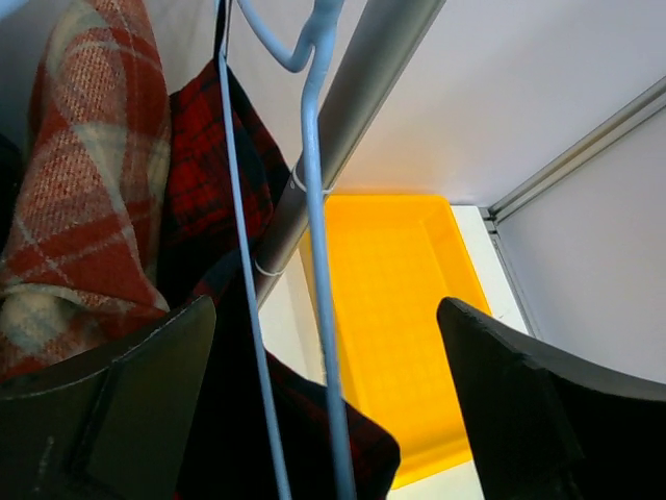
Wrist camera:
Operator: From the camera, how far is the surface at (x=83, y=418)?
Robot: 70 mm
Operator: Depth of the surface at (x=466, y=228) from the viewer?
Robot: 745 mm
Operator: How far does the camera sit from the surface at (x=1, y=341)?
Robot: 148 mm
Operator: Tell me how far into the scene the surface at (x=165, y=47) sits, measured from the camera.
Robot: 320 mm
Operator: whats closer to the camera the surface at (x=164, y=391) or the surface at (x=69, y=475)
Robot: the surface at (x=69, y=475)
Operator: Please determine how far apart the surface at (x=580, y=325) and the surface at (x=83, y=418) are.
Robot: 780 mm
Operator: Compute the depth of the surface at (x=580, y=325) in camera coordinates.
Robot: 689 mm
